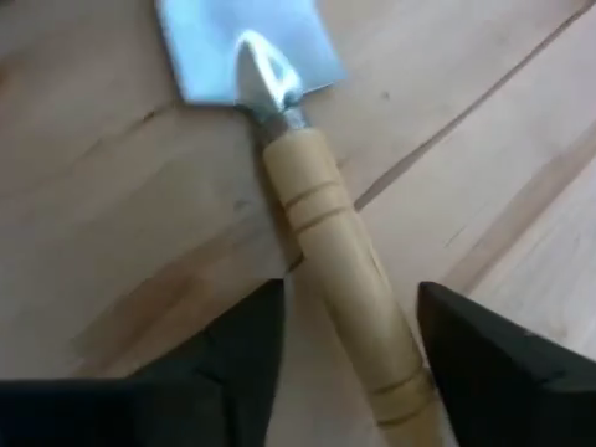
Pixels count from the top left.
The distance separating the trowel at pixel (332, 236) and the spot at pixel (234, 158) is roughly four centimetres.
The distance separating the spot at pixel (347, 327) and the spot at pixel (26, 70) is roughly ten centimetres.
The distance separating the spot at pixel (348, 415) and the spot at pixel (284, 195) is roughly seven centimetres.
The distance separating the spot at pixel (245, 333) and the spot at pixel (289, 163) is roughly five centimetres.
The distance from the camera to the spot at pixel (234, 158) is twelve centimetres.
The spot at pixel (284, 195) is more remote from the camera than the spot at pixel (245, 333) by three centimetres.
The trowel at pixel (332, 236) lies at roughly ten centimetres from the camera.
